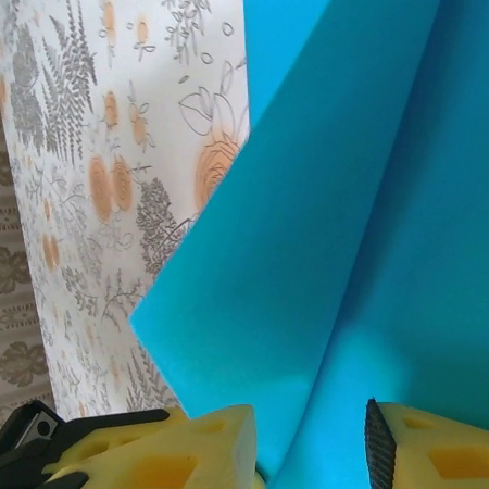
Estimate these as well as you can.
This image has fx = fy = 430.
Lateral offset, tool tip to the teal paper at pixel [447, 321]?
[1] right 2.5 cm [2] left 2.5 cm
1
